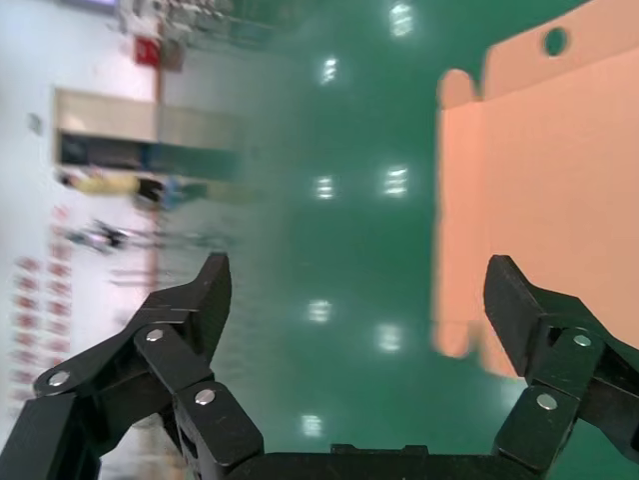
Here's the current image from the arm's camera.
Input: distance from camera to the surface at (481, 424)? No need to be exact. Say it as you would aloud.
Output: Forty-five centimetres
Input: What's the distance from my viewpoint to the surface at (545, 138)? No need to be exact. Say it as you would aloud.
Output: Thirty-eight centimetres
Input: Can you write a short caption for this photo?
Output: A black two-fingered gripper is held open near a piece of cardboard above a shiny green floor.
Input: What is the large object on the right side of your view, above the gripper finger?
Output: A flat, orange-tan cardboard piece
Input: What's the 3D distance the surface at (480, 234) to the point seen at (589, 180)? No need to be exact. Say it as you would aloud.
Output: Eleven centimetres
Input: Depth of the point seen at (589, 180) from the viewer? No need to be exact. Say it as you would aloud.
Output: Thirty-four centimetres
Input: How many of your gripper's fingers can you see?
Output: Two
